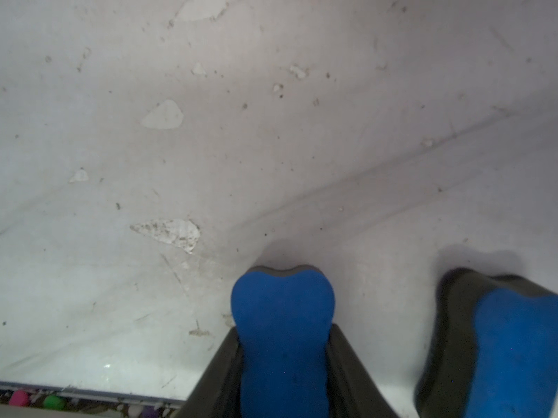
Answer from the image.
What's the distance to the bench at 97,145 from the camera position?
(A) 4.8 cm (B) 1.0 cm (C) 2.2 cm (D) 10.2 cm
(D) 10.2 cm
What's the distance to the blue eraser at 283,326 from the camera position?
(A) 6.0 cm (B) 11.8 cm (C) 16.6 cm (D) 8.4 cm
(D) 8.4 cm
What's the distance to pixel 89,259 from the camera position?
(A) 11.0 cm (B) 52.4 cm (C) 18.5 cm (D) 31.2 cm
(A) 11.0 cm
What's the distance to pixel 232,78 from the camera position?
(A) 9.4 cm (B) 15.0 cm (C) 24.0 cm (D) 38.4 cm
(A) 9.4 cm
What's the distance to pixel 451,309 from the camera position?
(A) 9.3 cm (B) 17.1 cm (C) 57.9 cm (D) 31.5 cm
(A) 9.3 cm
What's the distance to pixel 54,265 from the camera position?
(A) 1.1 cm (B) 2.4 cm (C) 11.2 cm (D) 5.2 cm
(C) 11.2 cm
